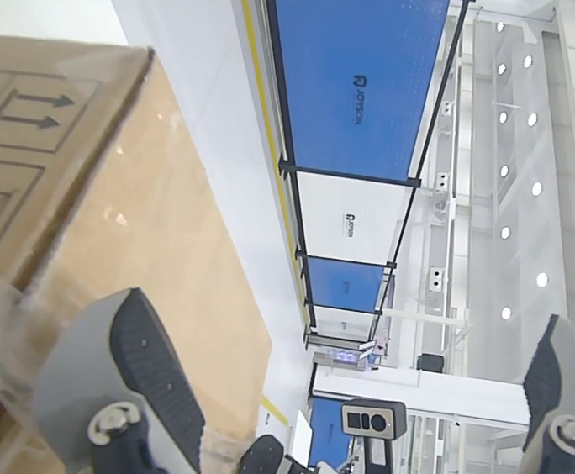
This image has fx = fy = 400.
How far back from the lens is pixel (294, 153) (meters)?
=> 3.267
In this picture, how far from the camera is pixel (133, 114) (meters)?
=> 0.149
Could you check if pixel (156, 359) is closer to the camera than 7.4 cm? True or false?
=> False.
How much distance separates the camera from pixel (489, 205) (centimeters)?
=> 828.0
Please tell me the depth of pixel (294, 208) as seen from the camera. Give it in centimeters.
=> 382.6
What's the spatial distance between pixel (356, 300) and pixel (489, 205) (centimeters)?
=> 490.4
